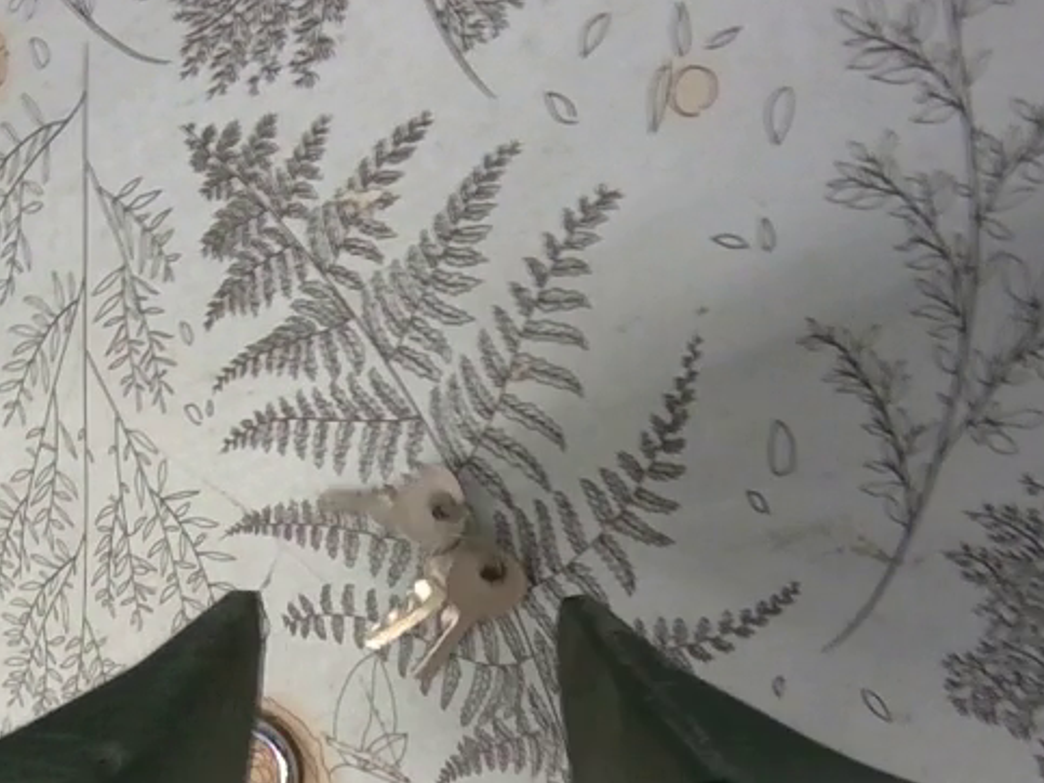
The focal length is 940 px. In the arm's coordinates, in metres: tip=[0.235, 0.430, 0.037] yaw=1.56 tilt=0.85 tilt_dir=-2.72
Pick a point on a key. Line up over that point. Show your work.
Key: pixel (485, 576)
Where the gripper would land: (478, 579)
Gap right in the image ~ 0.001 m
Gap up in the image ~ 0.001 m
Image right, in the arm's axes = (cos(yaw), sin(yaw)) = (cos(1.56), sin(1.56)) = (0.011, 1.000)
Image up, in the arm's axes = (-sin(yaw), cos(yaw)) = (-1.000, 0.011)
Move = gap right * image right + gap up * image up = 0.001 * (0.011, 1.000) + 0.001 * (-1.000, 0.011) = (-0.001, 0.001) m
Goal = tip + move = (0.235, 0.430) + (-0.001, 0.001) = (0.234, 0.431) m
Length of the move = sqrt((-0.001)**2 + 0.001**2) = 0.001 m
Already lined up (within 0.02 m)? 0.001 < 0.02, so yes
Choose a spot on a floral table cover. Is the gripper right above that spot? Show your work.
Floral table cover: pixel (805, 260)
Where the gripper would land: (478, 579)
Gap right in the image ~ 0.054 m
Gap up in the image ~ 0.056 m
Image right, in the arm's axes = (cos(yaw), sin(yaw)) = (cos(1.56), sin(1.56)) = (0.011, 1.000)
Image up, in the arm's axes = (-sin(yaw), cos(yaw)) = (-1.000, 0.011)
Move = gap right * image right + gap up * image up = 0.054 * (0.011, 1.000) + 0.056 * (-1.000, 0.011) = (-0.055, 0.055) m
Goal = tip + move = (0.235, 0.430) + (-0.055, 0.055) = (0.180, 0.485) m
Length of the move = sqrt((-0.055)**2 + 0.055**2) = 0.078 m
Lined up (within 0.02 m)? 0.078 >= 0.02, so no
